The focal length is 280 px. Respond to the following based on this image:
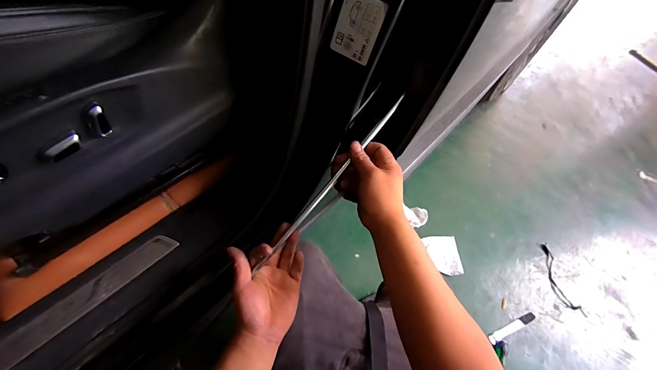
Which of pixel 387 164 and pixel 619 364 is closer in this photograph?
pixel 387 164

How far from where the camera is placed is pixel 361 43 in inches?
13.67

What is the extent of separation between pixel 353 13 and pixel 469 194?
1017 millimetres

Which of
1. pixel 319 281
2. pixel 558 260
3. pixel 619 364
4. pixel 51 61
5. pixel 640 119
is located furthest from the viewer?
pixel 640 119

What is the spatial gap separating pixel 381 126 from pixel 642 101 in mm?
2338

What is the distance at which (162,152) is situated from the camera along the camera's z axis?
1.488ft

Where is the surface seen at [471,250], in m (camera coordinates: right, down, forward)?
(0.546, 0.251, 1.083)

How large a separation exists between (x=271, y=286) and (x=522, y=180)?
1.324m

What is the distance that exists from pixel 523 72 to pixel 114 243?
2156mm

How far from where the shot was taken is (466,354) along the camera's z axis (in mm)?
326

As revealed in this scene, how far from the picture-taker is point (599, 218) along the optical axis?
4.065ft

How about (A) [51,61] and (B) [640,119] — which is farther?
(B) [640,119]

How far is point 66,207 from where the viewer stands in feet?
1.271

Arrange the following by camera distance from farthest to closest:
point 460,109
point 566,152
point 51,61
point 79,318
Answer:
point 566,152 > point 460,109 > point 79,318 > point 51,61

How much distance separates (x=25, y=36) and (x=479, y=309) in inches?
47.85

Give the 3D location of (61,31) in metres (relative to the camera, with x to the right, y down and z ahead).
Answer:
(-0.305, -0.176, 0.325)

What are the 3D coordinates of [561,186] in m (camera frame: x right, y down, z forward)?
(1.075, 0.005, 1.307)

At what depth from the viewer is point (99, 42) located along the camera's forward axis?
35.3 cm

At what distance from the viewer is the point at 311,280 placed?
0.586 meters

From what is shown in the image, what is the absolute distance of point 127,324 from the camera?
45.2 centimetres

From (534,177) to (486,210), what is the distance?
1.123ft

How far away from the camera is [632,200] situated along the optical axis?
1299 mm

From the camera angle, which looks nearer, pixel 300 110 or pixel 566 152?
pixel 300 110
